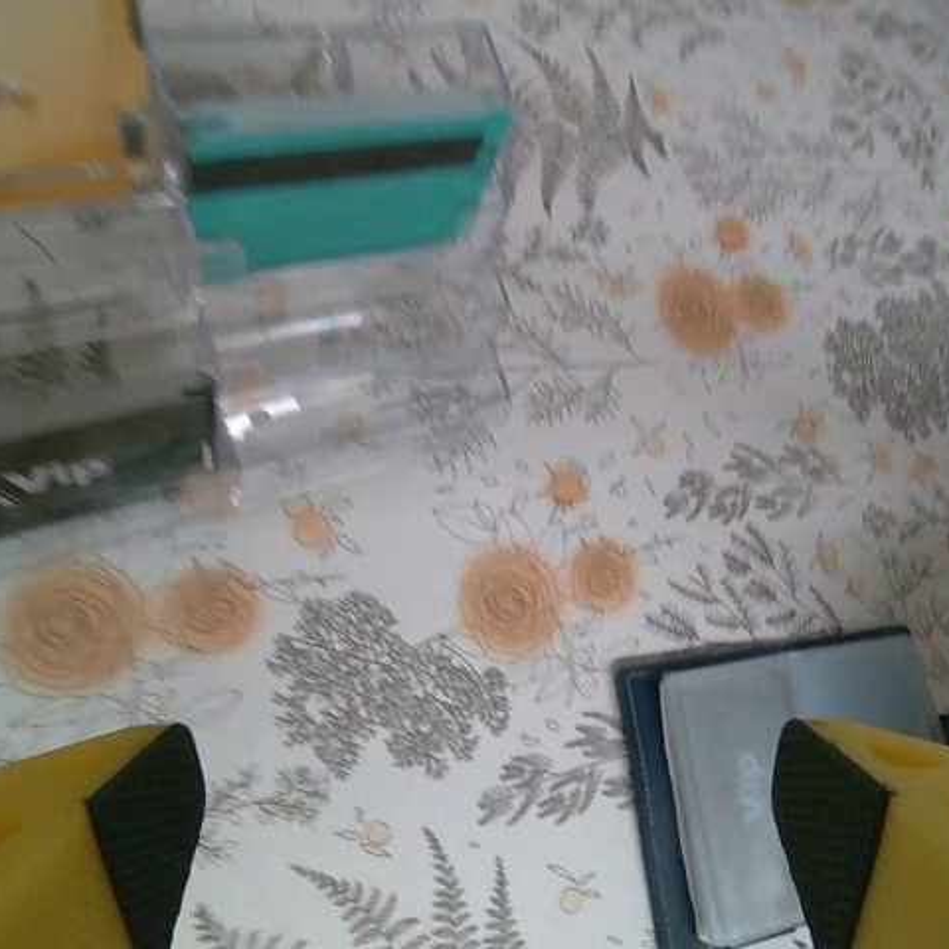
Lateral shift needed to align the end effector with the holder located at (726, 807) (centimetres)? Use a full sentence. Answer: To line the gripper up with the holder located at (726, 807), it needs to move 9.3 cm right.
Hand frame: the holder located at (726, 807)'s up/down offset from the tool axis (centimetres)? Use a full sentence. Answer: For the arm to point straight at the holder located at (726, 807), its up/down shift in the gripper's own frame is 16.4 cm down.
How far does the TCP still need to travel forward to reach the level of the holder located at (726, 807) (centimetres)? Use a full sentence. Answer: The approach-axis offset between the TCP and the holder located at (726, 807) is 13.4 cm.
